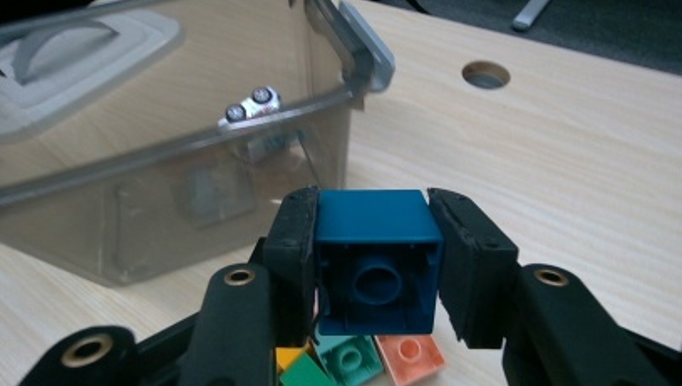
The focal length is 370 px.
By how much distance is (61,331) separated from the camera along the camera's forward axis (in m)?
0.249

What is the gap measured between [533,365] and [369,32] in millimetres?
222

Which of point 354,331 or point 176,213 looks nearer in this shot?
point 354,331

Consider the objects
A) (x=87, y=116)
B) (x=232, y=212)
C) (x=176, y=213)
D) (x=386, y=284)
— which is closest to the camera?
(x=386, y=284)

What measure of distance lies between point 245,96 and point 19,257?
22.3cm

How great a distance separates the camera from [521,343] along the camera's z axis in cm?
6.8

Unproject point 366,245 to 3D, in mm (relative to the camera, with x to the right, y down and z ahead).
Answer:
(6, 13, 92)

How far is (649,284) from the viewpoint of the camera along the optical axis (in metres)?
0.245

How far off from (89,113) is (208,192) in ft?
0.563

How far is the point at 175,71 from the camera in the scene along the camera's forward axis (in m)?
0.300

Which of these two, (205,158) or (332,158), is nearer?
(205,158)

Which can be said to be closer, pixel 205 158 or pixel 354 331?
pixel 354 331

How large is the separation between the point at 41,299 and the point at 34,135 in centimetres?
12.2

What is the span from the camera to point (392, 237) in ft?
0.283

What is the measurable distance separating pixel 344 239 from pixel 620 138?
1.143 ft

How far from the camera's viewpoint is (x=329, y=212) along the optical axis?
0.323ft

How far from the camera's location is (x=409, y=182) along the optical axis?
1.006 feet

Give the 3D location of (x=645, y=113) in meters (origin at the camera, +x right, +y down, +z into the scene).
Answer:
(0.287, -0.075, 0.338)

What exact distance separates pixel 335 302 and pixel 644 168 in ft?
1.083

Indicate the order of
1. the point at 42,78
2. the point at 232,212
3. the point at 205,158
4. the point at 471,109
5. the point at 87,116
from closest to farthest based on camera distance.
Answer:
the point at 205,158 → the point at 232,212 → the point at 42,78 → the point at 87,116 → the point at 471,109

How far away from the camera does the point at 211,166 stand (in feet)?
0.620

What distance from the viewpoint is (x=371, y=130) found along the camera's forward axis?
0.344m

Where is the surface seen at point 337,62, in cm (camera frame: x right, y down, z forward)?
(-0.2, -8.2, 23.1)
